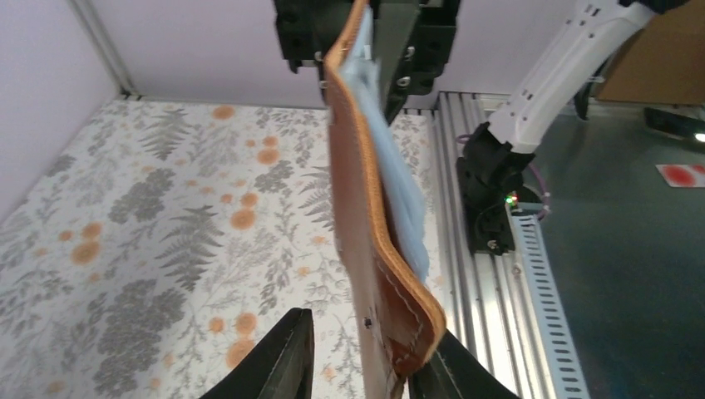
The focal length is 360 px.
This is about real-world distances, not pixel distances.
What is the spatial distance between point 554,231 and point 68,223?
2.587 feet

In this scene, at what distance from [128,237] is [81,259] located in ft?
0.23

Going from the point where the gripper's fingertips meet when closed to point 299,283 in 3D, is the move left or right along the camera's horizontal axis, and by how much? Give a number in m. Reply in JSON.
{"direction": "left", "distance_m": 0.080}

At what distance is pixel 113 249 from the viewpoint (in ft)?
1.80

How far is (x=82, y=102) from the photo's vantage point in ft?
2.38

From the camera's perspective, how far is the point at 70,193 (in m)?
0.62

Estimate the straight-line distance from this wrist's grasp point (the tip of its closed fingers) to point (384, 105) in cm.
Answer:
11.0

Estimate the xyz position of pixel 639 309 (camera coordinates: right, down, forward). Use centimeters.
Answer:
(39.8, 15.5, 49.6)

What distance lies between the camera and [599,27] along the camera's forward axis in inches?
14.79

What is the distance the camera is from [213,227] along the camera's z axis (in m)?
0.58

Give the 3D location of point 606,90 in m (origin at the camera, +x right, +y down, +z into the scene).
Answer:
(0.547, -0.235, 0.771)

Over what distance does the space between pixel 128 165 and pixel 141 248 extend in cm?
19.7

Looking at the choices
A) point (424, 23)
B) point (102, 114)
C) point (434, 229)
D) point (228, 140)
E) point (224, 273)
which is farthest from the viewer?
point (102, 114)

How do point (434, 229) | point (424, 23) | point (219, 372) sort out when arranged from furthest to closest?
point (434, 229), point (219, 372), point (424, 23)

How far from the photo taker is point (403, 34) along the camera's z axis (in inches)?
6.69

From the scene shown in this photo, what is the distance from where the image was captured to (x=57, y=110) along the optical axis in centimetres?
67.1

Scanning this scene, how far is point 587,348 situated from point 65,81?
0.98m

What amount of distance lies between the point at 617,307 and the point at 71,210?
0.86 meters

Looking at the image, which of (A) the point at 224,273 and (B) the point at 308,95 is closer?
(A) the point at 224,273

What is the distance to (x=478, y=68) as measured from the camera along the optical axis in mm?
760

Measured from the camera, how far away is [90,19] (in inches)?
27.83

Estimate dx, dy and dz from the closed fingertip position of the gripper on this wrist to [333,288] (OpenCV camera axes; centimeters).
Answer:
(-3.1, 9.5, 42.1)

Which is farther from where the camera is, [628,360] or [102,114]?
[102,114]

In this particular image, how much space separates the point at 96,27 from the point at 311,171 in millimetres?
539

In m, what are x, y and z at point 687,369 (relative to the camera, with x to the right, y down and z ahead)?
(0.419, 0.215, 0.449)

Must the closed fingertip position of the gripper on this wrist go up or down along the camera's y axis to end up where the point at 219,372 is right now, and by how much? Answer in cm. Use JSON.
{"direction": "down", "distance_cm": 18.2}

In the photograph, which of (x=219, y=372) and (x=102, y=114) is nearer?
(x=219, y=372)
